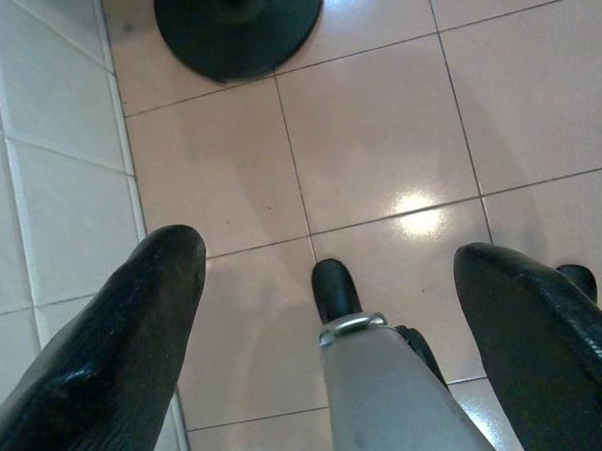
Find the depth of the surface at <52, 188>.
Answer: 49.6cm
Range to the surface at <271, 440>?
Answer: 67.1cm
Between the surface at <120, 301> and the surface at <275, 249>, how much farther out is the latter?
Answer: 60.9cm
